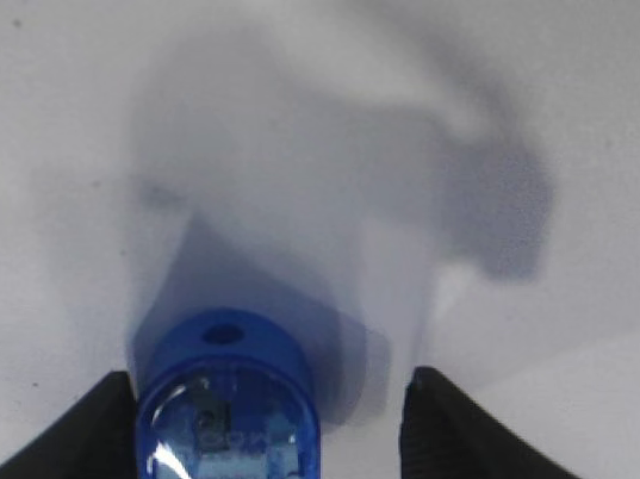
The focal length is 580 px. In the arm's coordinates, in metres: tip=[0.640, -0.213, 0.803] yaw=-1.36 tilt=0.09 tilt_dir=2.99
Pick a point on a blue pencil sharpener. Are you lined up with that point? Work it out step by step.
Blue pencil sharpener: at (228, 423)
Spot straight below the gripper: (265, 386)
Offset right in the picture ≈ -0.008 m
Offset up in the picture ≈ 0.003 m
Picture right, in the arm's axes = (cos(yaw), sin(yaw)) = (cos(-1.36), sin(-1.36)) = (0.209, -0.978)
Picture up, in the arm's axes = (-sin(yaw), cos(yaw)) = (0.978, 0.209)
Move = offset right × picture right + offset up × picture up = -0.008 × (0.209, -0.978) + 0.003 × (0.978, 0.209) = (0.001, 0.008) m
New position = tip + move = (0.640, -0.213) + (0.001, 0.008) = (0.641, -0.205) m
Length of the move = √(0.001² + 0.008²) = 0.008 m
Lined up (within 0.02 m)? 0.008 < 0.02, so yes
